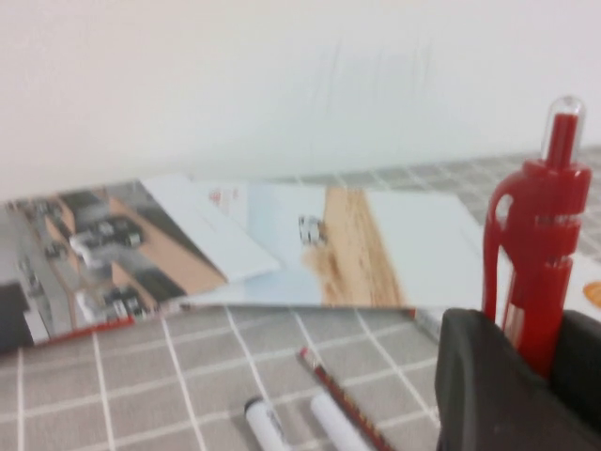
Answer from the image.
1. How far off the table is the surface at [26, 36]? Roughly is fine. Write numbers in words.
One hundred forty-four millimetres.
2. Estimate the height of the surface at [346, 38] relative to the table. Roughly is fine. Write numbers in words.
One hundred thirty-five millimetres.
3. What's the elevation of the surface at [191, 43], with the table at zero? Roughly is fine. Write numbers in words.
One hundred thirty-five millimetres.
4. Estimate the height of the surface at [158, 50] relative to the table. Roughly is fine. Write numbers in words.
One hundred twenty-nine millimetres.
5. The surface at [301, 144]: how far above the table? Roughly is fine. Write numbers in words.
Twenty-one millimetres.
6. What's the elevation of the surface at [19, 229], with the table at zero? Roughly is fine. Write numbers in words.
Zero millimetres.
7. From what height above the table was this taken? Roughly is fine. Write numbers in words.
Two hundred ninety-seven millimetres.
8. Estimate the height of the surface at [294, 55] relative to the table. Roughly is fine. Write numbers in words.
One hundred twenty-one millimetres.
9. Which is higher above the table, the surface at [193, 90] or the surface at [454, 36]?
The surface at [454, 36].
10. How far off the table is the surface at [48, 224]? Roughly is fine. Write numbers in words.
Zero millimetres.
